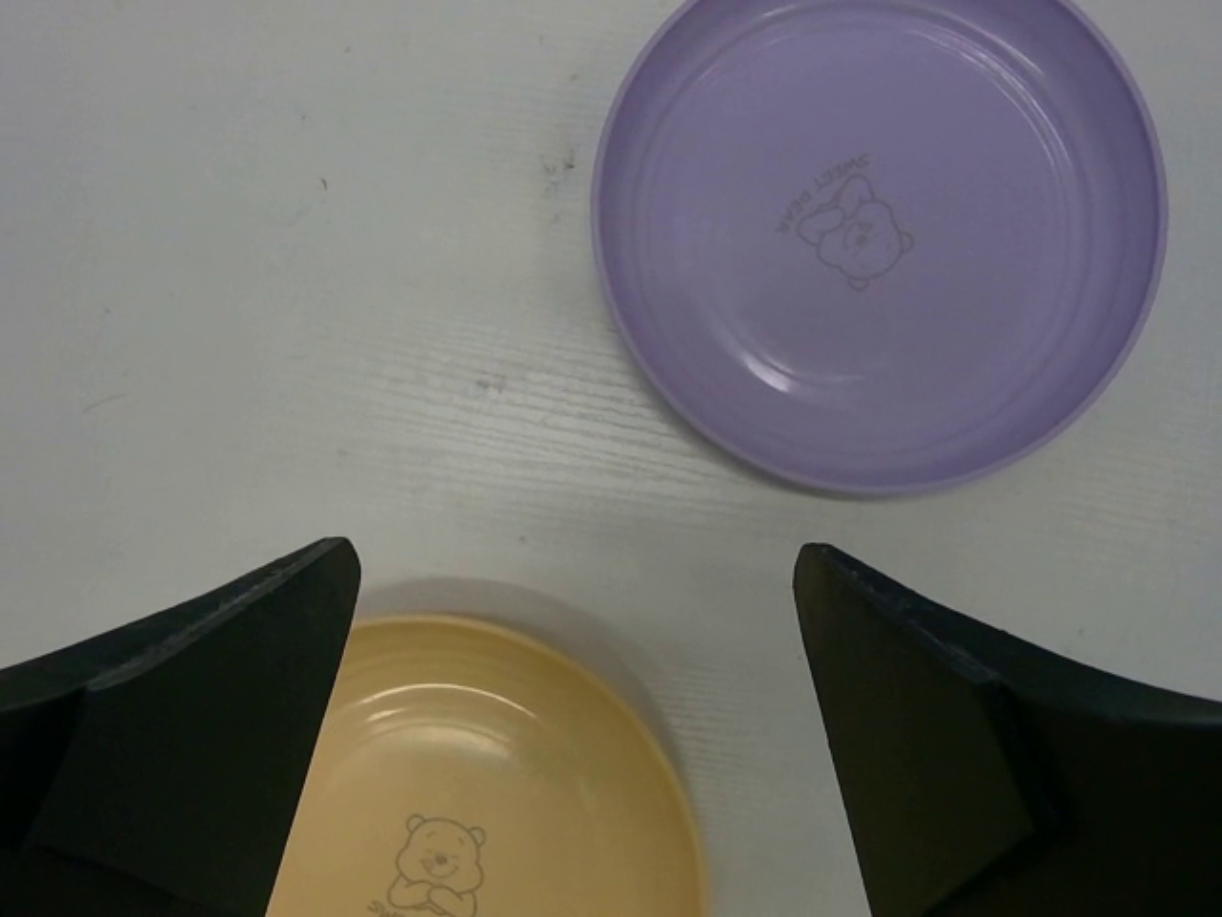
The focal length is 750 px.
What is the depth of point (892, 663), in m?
0.102
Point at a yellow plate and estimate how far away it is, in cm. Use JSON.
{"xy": [497, 784], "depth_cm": 27.3}
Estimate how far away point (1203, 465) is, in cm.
27.5
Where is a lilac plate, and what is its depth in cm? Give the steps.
Location: (879, 230)
Edge pixels: (596, 246), (1163, 246)
Apparent span = 1163 - 596 = 567 px
Actual span ≈ 20.0 cm
Depth = focal length * actual span / apparent span = 750 * 20.0 / 567 = 26.5 cm
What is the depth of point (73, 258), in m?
0.287
